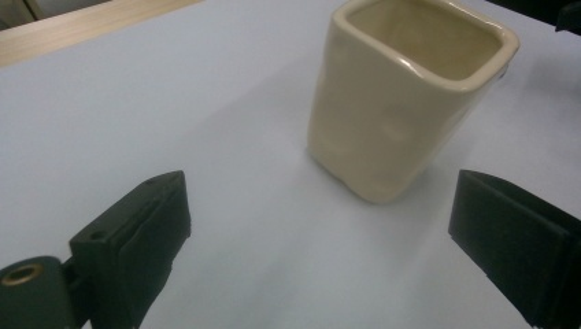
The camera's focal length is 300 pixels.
> I'd like to know which is nearer the camera: the cup seen at 398,96 or the spot at 372,225.
A: the cup seen at 398,96
B: the spot at 372,225
A
> depth from camera for the spot at 393,258
A: 0.112 m
B: 0.191 m
B
> How far is the cup seen at 398,96 away from the spot at 393,258?
A: 0.107 m
B: 0.056 m
C: 0.030 m
D: 0.016 m
A
> Report the depth value at the spot at 92,29.
A: 0.194 m
B: 1.008 m
C: 0.582 m
D: 0.336 m
D
> Estimate the camera's range to the spot at 524,199.
A: 0.015 m
B: 0.072 m
C: 0.033 m
B
> Guess how far the spot at 389,150 is from the lens.
A: 0.064 m
B: 0.160 m
C: 0.101 m
D: 0.253 m
B
> Is it the case that the spot at 67,203 is closer to the camera than the spot at 103,107?
A: Yes
B: No
A
